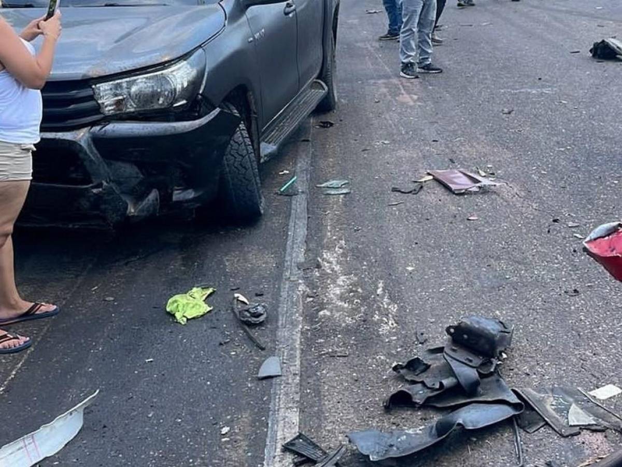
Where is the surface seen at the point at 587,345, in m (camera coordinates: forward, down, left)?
(3.64, 0.48, -1.19)

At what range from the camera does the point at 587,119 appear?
23.7 ft

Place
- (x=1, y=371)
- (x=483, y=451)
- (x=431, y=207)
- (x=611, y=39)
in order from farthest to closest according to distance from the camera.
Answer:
(x=611, y=39) > (x=431, y=207) > (x=1, y=371) > (x=483, y=451)

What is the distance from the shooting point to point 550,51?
10.3 meters

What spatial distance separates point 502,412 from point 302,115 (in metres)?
3.49

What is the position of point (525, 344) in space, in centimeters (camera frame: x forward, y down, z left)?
(367, 48, -93)

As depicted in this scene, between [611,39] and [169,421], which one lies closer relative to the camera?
[169,421]

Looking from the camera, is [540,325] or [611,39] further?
[611,39]

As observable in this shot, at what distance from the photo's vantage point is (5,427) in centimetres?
332

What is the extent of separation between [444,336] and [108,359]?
1502mm

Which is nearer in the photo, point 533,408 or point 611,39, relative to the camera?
point 533,408

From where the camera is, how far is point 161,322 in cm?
409

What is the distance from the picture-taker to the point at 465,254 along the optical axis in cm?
466

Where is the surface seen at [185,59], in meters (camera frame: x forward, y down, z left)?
(4.24, -0.87, 0.63)

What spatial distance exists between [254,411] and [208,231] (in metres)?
1.96

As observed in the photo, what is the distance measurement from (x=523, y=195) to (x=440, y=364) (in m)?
2.30

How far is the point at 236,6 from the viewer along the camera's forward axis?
4.94 meters

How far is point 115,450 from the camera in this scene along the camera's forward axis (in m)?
3.15

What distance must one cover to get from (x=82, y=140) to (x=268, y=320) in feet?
3.99

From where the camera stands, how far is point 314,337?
3852mm

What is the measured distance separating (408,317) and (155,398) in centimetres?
124

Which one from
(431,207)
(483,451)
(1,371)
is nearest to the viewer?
(483,451)

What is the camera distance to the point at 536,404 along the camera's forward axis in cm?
324
